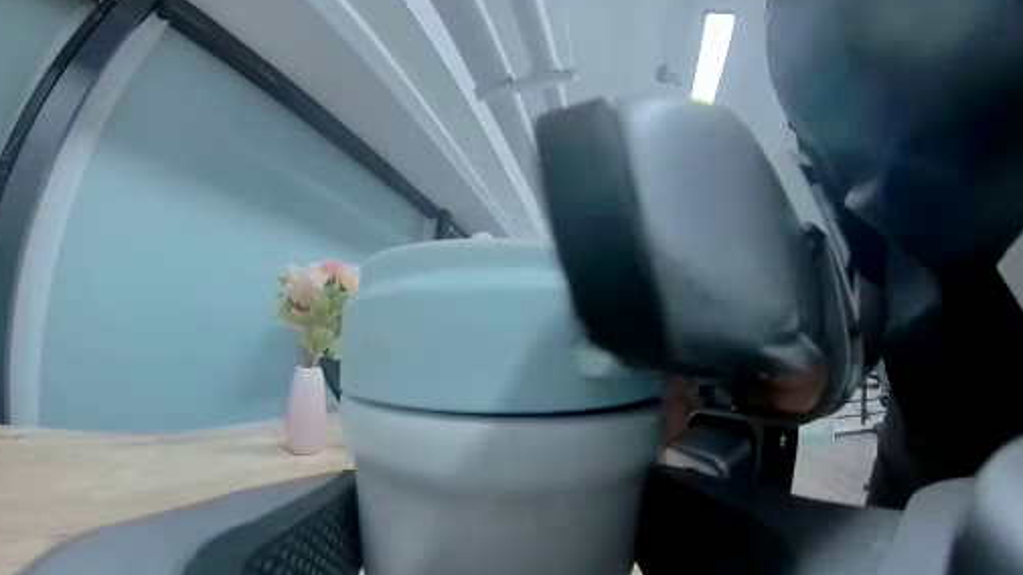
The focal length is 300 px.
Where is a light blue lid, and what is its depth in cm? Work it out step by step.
Position in the image: (462, 326)
Edges: (500, 241), (500, 414)
Span in the image = 414 - 241 = 173 px
Physical span ≈ 2.9 cm
Depth = focal length * physical span / span in the image = 300 * 2.9 / 173 = 5.0 cm
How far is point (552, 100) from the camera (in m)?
1.15
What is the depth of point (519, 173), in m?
1.80
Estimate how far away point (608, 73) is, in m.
2.06
